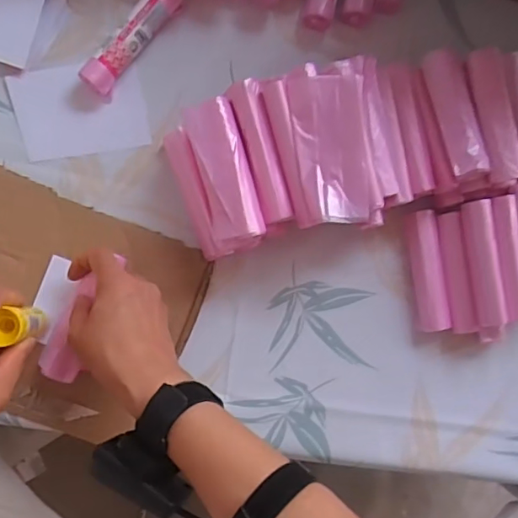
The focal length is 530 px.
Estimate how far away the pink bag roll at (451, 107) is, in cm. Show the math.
Endpoints: (434, 50), (473, 178)
True size: about 12.4 cm
Size in pixels = sqrt((473 - 434)^2 + (178 - 50)^2) = 134 px
Depth = focal length * true size / size in pixels = 530 * 12.4 / 134 = 49.0 cm
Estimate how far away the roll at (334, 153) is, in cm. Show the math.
Endpoints: (314, 67), (341, 223)
True size: about 13.4 cm
Size in pixels = sqrt((341 - 314)^2 + (223 - 67)^2) = 158 px
Depth = focal length * true size / size in pixels = 530 * 13.4 / 158 = 44.9 cm
